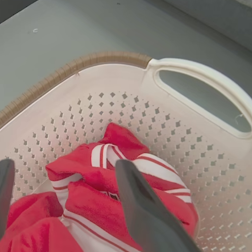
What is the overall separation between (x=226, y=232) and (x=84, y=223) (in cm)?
13.2

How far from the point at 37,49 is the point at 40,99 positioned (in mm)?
255

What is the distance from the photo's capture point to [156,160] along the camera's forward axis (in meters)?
0.27

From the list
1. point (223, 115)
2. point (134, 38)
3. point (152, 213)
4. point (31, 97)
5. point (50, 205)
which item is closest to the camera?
point (152, 213)

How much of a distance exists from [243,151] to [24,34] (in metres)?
0.40

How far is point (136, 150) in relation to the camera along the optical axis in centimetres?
31.3

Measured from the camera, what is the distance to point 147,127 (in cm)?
29.5

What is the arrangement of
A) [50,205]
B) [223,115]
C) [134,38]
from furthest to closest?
1. [134,38]
2. [223,115]
3. [50,205]

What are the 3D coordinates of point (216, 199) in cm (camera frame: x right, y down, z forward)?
(8.9, 7.4, 27.8)

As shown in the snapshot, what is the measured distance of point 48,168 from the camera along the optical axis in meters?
0.27

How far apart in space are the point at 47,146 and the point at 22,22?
1.027ft

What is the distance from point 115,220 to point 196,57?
32.9 cm

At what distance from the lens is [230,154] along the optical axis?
9.51 inches

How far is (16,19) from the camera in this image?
0.47 metres

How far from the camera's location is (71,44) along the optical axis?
0.45m

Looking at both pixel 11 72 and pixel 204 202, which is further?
pixel 11 72

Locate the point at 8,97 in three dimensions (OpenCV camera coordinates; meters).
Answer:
(-0.184, -0.045, 0.380)

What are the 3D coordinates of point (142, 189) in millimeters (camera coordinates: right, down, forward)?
(5, 21, 88)

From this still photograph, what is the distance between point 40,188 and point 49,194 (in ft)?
0.12

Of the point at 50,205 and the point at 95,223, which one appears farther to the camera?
the point at 50,205

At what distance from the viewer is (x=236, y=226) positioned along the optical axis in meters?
0.24

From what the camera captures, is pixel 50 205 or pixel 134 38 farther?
pixel 134 38

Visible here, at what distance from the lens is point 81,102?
267mm
